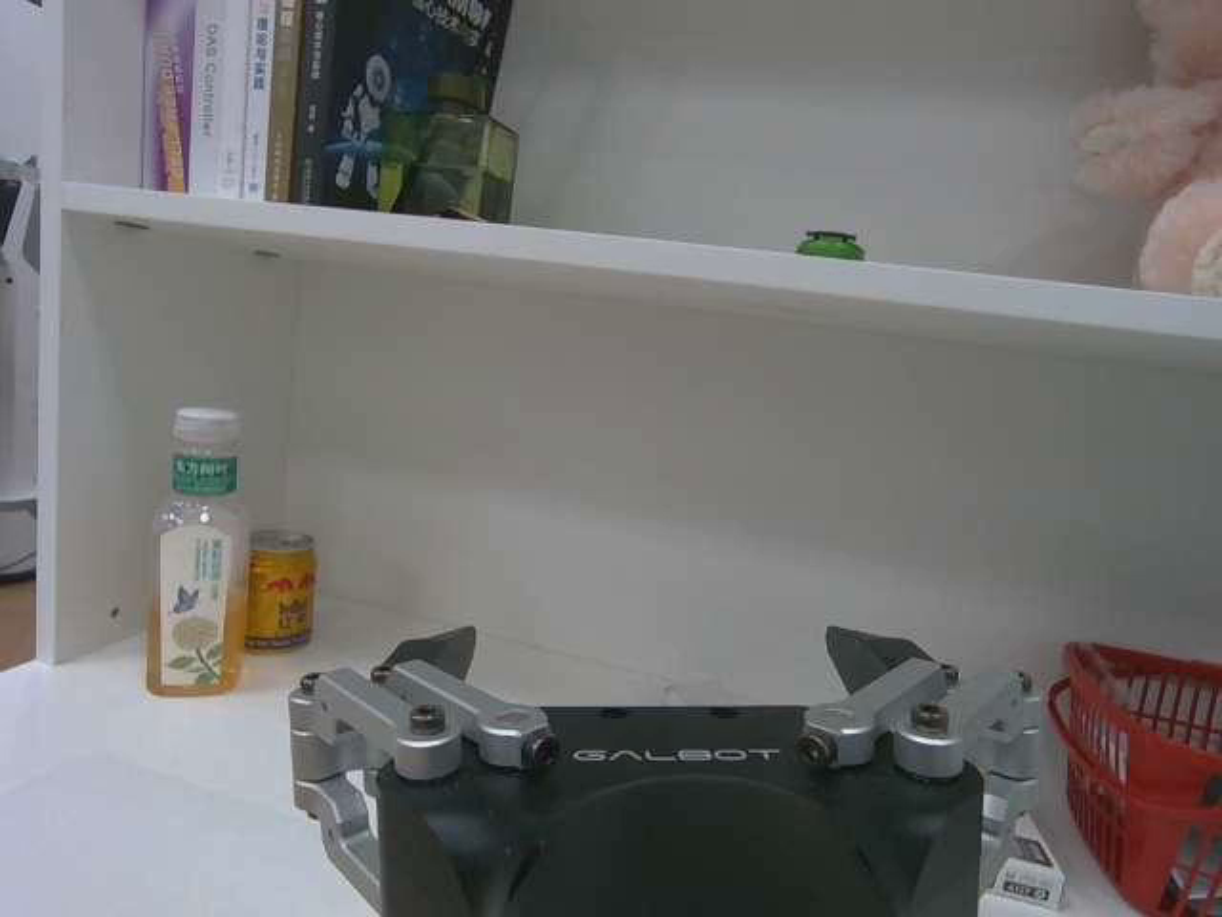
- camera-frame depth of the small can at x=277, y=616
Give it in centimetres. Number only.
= 60.4
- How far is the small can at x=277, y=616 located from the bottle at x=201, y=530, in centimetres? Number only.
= 12.1
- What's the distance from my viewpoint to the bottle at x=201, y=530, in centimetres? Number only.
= 51.2
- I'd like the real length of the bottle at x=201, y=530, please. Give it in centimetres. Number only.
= 20.2
